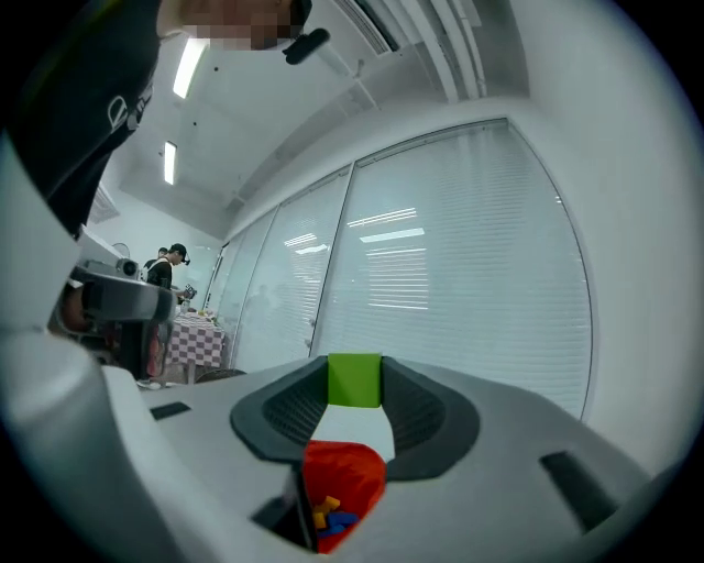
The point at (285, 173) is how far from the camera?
217.4 centimetres
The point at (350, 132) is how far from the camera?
142.0 centimetres
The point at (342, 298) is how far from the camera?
79.7 centimetres
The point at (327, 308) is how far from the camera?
83.2 centimetres
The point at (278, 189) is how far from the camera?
200.9 centimetres
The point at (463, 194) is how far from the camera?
59.4 centimetres
